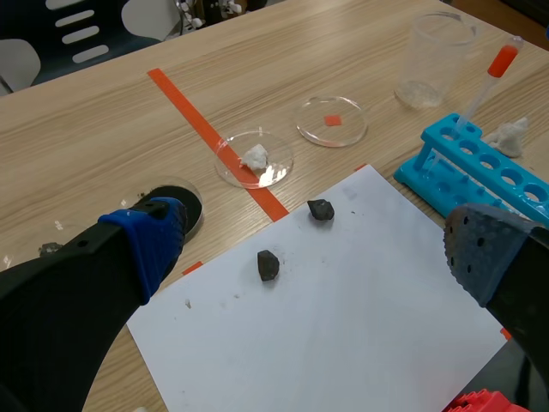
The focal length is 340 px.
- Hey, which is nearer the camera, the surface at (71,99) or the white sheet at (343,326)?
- The white sheet at (343,326)
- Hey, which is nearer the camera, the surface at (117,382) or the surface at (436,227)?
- The surface at (117,382)
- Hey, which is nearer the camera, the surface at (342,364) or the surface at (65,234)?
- The surface at (342,364)
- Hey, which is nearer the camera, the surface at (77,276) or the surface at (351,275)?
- The surface at (77,276)
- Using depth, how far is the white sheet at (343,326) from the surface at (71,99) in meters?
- 0.45 m
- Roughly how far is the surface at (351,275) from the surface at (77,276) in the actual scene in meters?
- 0.27 m
